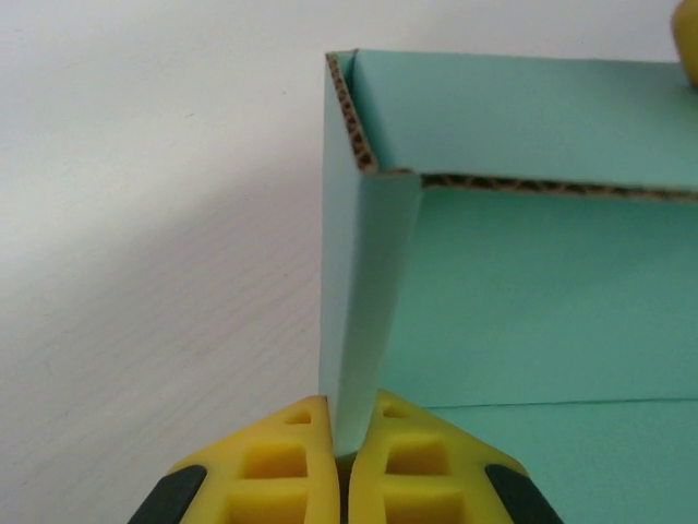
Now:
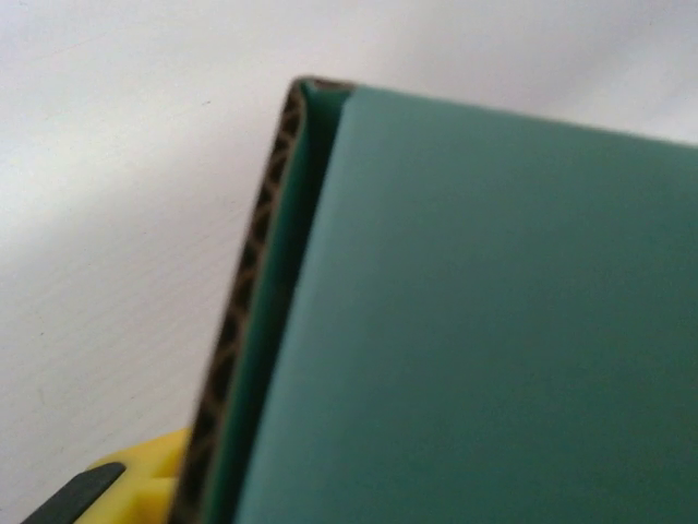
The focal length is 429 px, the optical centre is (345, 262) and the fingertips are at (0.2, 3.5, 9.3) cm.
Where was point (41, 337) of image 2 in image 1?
[46, 318]
